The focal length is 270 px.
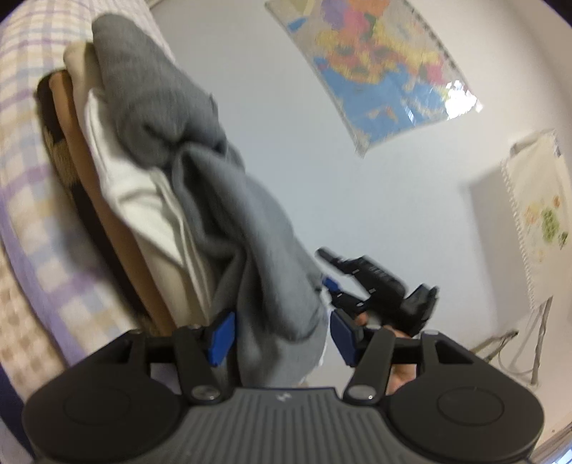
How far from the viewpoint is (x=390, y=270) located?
1.196 metres

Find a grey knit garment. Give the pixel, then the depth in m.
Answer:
(214, 200), 0.153 m

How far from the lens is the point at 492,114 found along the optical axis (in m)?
0.924

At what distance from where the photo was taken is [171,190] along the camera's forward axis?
0.509 ft

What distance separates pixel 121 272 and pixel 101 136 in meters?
0.109

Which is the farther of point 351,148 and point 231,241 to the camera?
point 351,148

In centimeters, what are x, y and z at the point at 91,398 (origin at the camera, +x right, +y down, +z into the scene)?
(-4.9, 3.8, 4.7)

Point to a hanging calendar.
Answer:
(536, 221)

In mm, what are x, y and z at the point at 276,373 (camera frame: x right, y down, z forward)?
(-4, 69, 141)

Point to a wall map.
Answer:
[375,67]

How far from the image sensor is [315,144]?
3.699 feet

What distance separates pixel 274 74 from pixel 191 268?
1247 mm

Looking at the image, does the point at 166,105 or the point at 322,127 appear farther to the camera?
the point at 322,127

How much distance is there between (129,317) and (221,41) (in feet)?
4.745

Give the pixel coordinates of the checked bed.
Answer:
(32, 200)

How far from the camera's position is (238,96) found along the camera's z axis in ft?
3.682

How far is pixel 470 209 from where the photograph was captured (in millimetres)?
1067

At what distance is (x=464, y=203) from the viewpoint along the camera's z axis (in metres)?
1.067

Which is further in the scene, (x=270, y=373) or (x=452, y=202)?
(x=452, y=202)

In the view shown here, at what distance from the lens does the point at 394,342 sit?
0.090 meters

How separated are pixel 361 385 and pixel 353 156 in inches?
46.53
